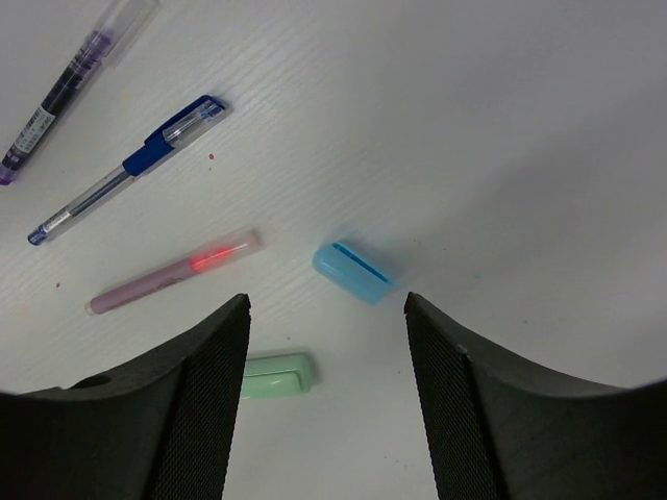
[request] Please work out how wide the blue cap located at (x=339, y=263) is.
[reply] approx. 2.0 cm
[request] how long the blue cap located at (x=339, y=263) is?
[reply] approx. 4.2 cm
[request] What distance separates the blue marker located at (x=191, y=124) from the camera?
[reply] approx. 21.1 cm
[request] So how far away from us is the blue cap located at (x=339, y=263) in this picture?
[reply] approx. 22.0 cm
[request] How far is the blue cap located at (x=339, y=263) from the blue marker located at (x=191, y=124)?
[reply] approx. 10.6 cm
